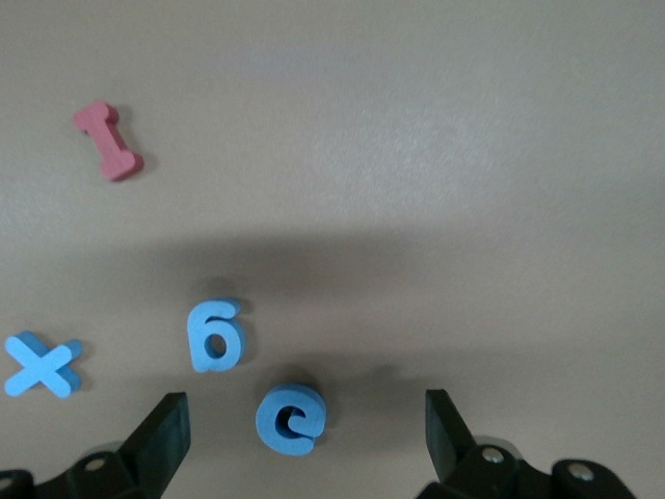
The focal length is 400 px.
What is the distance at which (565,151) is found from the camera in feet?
0.57

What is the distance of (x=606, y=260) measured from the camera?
0.18m

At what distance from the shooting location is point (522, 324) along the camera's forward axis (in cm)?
18.2

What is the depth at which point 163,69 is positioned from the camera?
0.17 m

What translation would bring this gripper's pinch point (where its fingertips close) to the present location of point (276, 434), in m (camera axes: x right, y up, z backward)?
(-0.016, -0.023, -0.018)

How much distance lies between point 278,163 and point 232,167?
21 millimetres

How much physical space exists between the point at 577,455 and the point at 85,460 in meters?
0.20

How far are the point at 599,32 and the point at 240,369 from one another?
0.707 ft

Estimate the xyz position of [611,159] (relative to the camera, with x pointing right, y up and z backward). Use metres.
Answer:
(0.120, 0.040, -0.173)

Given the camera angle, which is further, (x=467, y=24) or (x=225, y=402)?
(x=225, y=402)

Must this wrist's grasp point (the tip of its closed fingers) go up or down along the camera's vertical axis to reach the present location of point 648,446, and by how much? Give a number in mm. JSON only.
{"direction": "down", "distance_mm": 31}

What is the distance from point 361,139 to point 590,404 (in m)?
0.16

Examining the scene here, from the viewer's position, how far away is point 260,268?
0.18m

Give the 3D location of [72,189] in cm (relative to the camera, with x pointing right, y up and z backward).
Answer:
(-12.0, 2.8, -18.2)

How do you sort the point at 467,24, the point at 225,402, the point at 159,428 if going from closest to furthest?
the point at 159,428 → the point at 467,24 → the point at 225,402

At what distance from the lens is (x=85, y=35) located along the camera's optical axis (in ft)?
0.57

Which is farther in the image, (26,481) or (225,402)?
(225,402)

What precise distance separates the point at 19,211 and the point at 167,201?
2.76 inches

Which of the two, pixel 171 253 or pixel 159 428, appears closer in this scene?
pixel 159 428

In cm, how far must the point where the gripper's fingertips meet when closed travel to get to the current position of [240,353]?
3.8

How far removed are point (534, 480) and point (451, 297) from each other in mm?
89

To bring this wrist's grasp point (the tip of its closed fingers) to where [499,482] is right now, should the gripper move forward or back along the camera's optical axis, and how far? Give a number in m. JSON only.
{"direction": "back", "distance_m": 0.070}

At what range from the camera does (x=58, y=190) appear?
0.18 metres

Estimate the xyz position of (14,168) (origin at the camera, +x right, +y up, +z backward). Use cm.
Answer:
(-14.7, 3.8, -18.2)

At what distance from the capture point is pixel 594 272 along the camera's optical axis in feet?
0.58

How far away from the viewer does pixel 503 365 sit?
0.604 ft

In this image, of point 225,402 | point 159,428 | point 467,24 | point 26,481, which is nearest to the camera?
point 26,481
